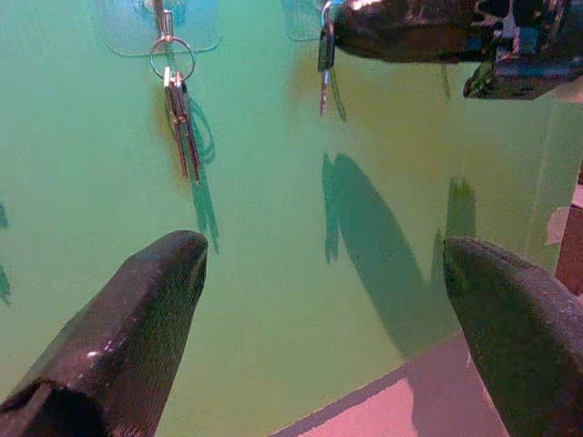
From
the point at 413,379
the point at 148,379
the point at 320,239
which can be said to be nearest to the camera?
the point at 148,379

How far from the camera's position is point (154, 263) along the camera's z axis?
0.077 metres

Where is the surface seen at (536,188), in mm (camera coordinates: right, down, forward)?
(249, -31, 381)

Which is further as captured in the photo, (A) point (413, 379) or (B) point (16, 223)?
(A) point (413, 379)

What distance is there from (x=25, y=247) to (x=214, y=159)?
0.340 feet

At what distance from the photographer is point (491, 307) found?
0.080 metres

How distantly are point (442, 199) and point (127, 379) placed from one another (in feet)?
0.983

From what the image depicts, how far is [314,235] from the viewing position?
262mm

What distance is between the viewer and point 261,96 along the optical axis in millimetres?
214

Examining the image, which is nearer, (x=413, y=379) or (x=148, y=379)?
(x=148, y=379)

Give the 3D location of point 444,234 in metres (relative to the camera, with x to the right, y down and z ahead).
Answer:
(0.134, 0.015, 0.332)

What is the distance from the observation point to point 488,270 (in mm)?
82

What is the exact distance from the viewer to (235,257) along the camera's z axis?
238 millimetres

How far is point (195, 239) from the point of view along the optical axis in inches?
3.80

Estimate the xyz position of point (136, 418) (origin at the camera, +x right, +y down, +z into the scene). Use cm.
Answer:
(-2.8, 3.5, 6.5)

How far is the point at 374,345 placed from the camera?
336 mm

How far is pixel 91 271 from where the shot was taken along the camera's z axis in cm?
20.0

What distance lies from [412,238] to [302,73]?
16.8 cm

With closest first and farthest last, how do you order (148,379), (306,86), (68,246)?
(148,379)
(68,246)
(306,86)

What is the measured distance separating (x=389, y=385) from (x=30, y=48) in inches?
15.17

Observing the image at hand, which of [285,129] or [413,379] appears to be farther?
[413,379]

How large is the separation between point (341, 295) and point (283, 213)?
0.091m
